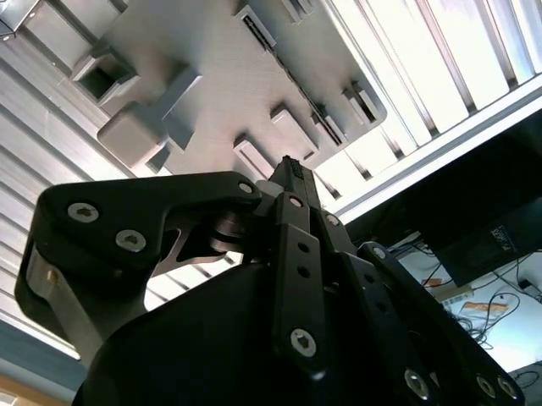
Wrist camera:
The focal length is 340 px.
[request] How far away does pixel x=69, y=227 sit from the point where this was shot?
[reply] about 7.2 centimeters
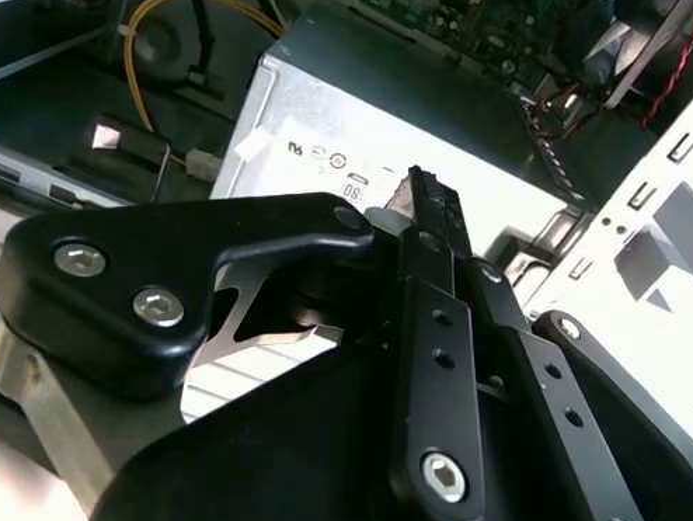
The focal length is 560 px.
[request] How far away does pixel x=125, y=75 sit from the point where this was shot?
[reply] about 34.8 centimeters
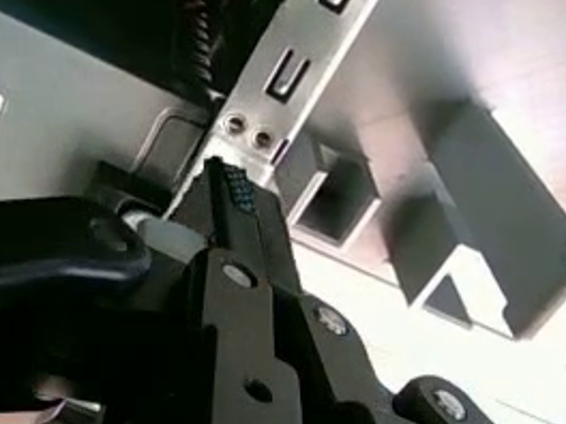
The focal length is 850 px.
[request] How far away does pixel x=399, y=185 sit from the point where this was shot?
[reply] about 39.1 centimeters
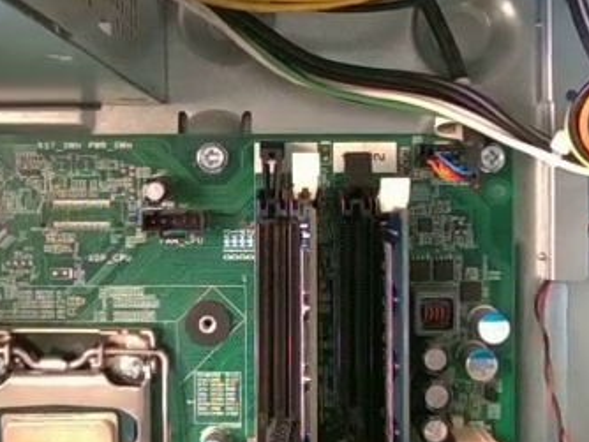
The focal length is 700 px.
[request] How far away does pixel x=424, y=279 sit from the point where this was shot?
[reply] about 18.3 centimeters
